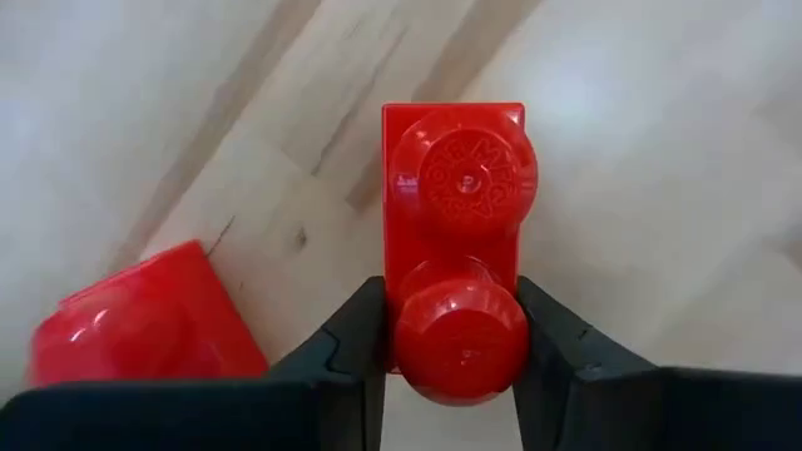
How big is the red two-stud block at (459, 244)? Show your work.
Real size ≈ 5.8 cm
Endpoints: (459, 104), (459, 404)
Apparent size = 404 - 104 = 300 px
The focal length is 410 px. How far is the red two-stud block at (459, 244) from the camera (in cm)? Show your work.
Depth = focal length · real size / apparent size = 410 · 5.8 / 300 = 7.9 cm
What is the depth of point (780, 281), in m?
0.113
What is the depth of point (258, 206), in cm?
11.2
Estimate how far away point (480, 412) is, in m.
0.122
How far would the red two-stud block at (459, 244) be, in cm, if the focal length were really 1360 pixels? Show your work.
Depth = focal length · real size / apparent size = 1360 · 5.8 / 300 = 26.3 cm
